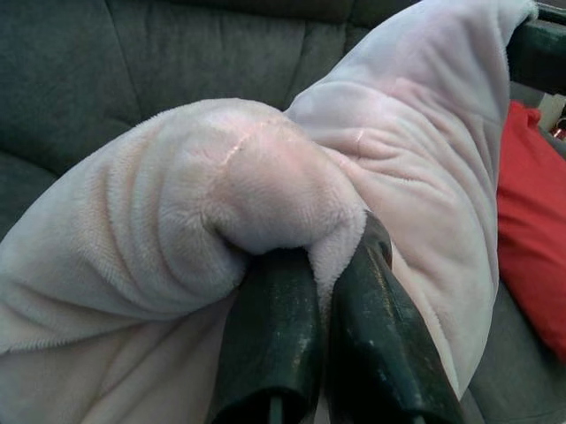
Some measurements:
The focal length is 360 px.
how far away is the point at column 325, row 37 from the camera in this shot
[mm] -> 660mm.
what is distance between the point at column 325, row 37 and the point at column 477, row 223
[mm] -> 610mm.
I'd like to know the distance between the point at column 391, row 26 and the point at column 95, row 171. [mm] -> 169mm.
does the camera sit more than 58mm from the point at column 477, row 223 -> Yes.
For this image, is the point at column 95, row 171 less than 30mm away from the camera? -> No.
